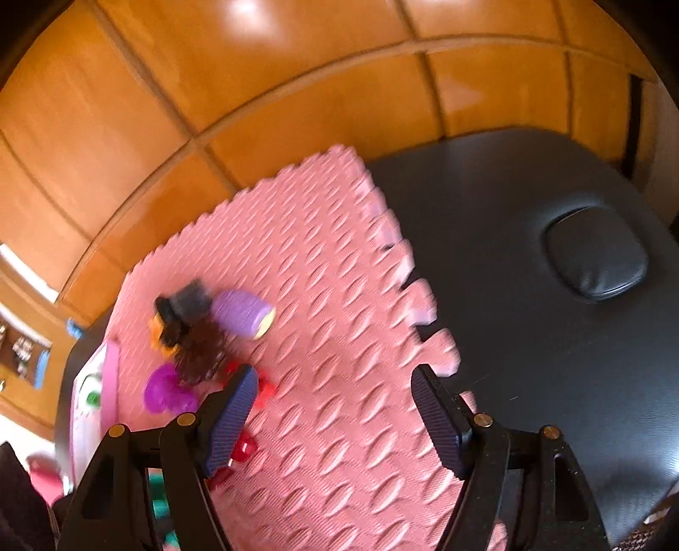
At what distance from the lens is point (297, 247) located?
0.278 metres

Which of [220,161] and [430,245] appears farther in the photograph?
[220,161]

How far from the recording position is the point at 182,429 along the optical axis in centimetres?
6.6

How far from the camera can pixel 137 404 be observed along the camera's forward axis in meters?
0.250

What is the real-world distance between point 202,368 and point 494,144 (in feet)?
1.531

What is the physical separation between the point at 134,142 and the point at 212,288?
32.2 cm

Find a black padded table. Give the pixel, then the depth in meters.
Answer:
(531, 339), 0.153 meters

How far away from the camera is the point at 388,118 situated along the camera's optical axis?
352 millimetres

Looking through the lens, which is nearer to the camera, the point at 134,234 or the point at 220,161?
the point at 220,161

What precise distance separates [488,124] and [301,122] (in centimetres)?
34.4

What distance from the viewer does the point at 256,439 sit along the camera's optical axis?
0.177 meters

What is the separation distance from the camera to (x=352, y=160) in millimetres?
344

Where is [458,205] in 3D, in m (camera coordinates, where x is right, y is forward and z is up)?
(0.129, 0.237, 0.094)

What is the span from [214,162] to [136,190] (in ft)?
0.582

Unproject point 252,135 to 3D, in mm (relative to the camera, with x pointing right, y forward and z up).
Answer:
(-132, 350, 260)

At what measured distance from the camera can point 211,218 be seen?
41.8cm

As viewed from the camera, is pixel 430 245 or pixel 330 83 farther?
pixel 330 83

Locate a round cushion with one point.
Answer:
[594, 254]

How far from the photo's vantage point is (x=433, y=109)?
13.28 inches
